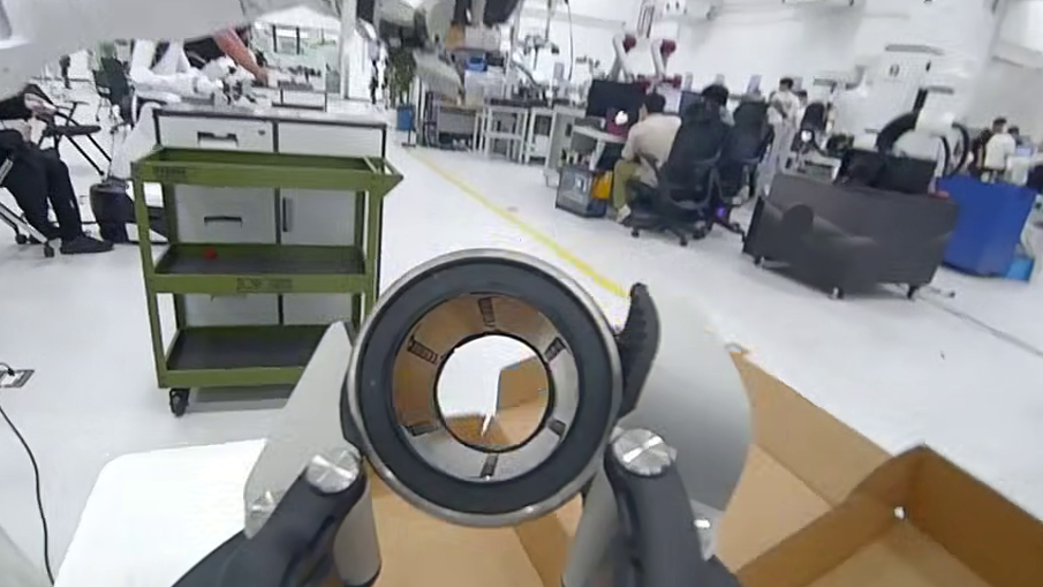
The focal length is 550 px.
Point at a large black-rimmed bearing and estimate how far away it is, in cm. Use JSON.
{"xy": [582, 391], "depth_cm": 10.4}
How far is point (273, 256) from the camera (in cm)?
167.7
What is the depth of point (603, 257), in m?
3.380
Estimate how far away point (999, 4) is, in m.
4.481
